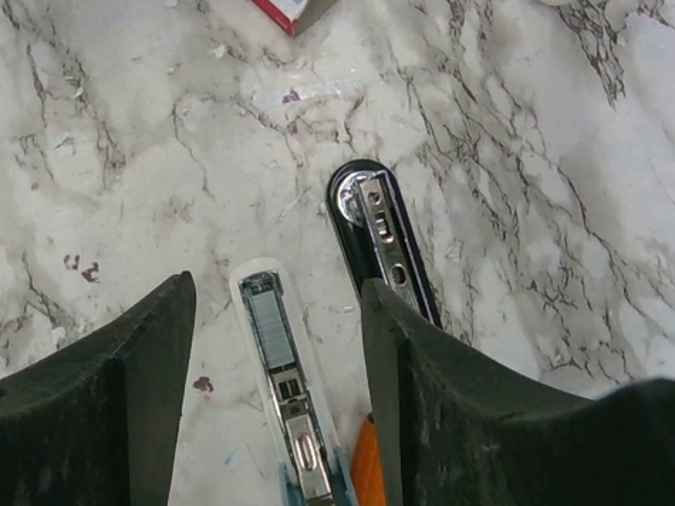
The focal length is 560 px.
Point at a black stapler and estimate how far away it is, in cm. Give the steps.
Location: (385, 245)
Opposite edges: (345, 260), (415, 237)
Size in the image = √((415 - 345)² + (260 - 237)²) = 74 px
Physical size ≈ 3.7 cm
Distance from the camera = focal length · physical size / size in the image = 560 · 3.7 / 74 = 28.0 cm
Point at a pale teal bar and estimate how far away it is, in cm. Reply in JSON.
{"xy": [286, 402], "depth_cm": 24.3}
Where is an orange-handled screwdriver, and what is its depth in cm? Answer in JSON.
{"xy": [367, 474], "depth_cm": 24.7}
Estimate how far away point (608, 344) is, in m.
0.28
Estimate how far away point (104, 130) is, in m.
0.29
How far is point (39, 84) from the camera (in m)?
0.29
